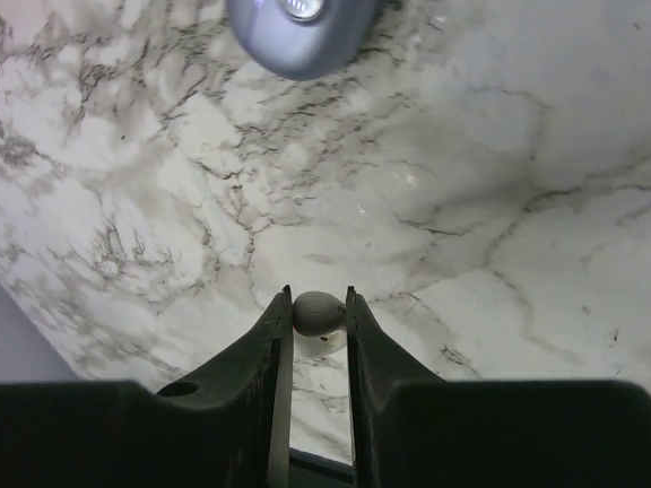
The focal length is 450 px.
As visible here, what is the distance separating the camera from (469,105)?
0.14 meters

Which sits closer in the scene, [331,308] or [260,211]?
[331,308]

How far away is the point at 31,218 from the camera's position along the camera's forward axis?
1.311 ft

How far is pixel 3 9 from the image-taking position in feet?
0.81

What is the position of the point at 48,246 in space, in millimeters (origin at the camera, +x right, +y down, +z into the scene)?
(-258, 3, 417)

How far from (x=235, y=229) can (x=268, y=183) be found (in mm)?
46

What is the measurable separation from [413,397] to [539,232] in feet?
0.44

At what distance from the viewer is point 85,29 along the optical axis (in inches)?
8.62

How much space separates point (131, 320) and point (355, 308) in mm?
337

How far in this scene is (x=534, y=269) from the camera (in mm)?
158

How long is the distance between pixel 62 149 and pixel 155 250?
8.9 centimetres

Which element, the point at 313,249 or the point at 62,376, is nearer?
the point at 313,249

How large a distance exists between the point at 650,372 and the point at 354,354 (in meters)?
0.13

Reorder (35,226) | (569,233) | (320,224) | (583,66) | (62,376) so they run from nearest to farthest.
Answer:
(583,66) → (569,233) → (320,224) → (35,226) → (62,376)

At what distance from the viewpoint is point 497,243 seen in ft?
0.53

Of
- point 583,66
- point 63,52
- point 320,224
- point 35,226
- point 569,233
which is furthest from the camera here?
point 35,226

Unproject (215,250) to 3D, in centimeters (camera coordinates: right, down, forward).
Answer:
(-6.5, 0.4, 26.6)

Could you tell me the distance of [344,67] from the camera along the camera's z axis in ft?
0.51

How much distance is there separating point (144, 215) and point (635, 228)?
26.4 centimetres

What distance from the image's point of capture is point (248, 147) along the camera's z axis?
0.20 m

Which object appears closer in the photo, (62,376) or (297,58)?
(297,58)

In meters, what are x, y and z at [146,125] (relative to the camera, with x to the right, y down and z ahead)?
(-0.094, -0.062, 0.235)

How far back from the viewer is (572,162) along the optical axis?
0.13 m
